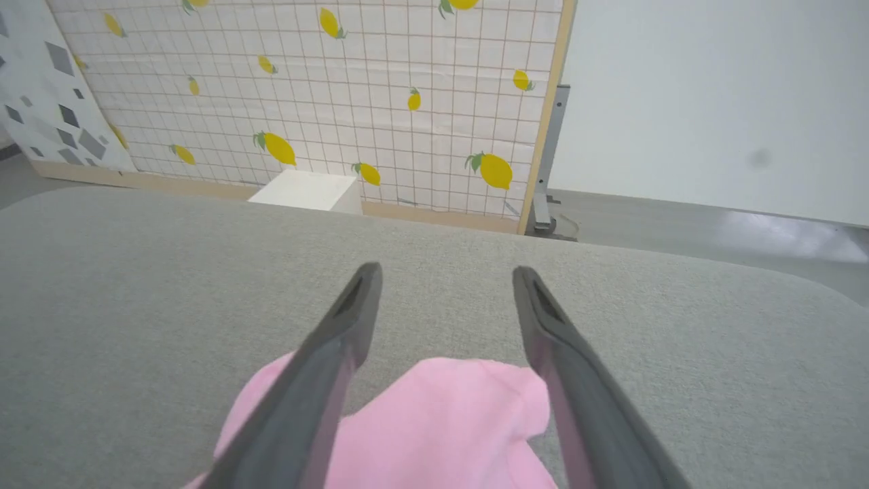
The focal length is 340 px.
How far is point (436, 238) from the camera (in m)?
0.36
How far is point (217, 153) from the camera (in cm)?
97.8
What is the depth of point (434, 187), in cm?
90.0
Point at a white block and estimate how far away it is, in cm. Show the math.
Pixel: (300, 189)
Edge pixels: (266, 185), (359, 196)
Apparent span = sqrt((359 - 266)^2 + (196 - 185)^2) = 94 px
Actual span: about 25.1 cm
Depth = focal length * actual span / apparent span = 340 * 25.1 / 94 = 90.8 cm
